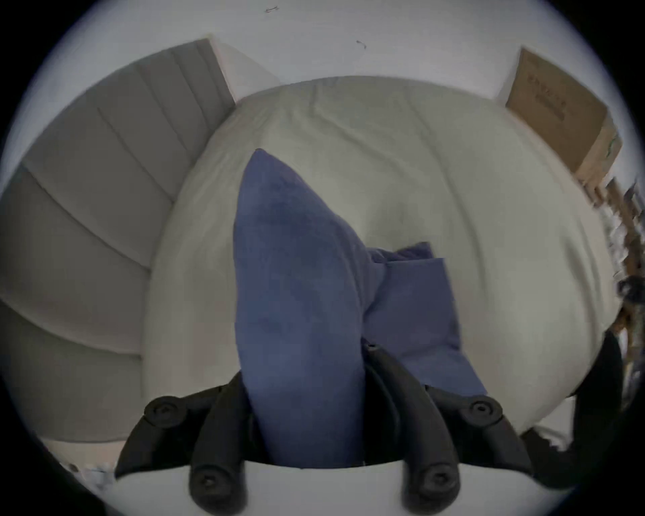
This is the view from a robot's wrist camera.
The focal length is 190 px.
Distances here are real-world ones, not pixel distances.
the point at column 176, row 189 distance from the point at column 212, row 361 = 0.381 metres
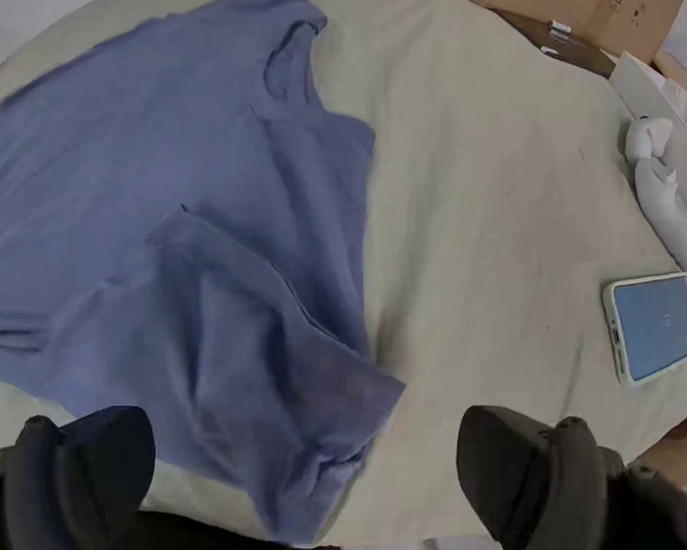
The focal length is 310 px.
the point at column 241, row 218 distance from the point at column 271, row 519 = 0.168 metres
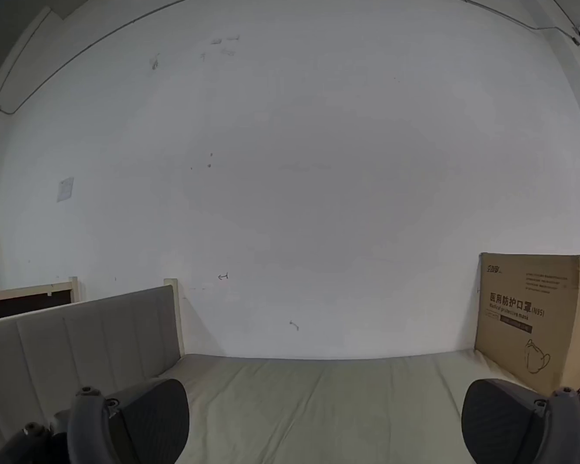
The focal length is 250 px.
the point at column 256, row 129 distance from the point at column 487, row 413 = 1.285 metres
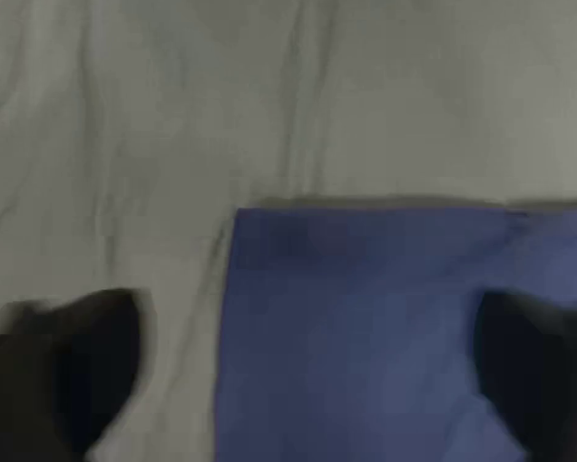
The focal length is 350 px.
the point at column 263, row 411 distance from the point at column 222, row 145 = 0.163 metres
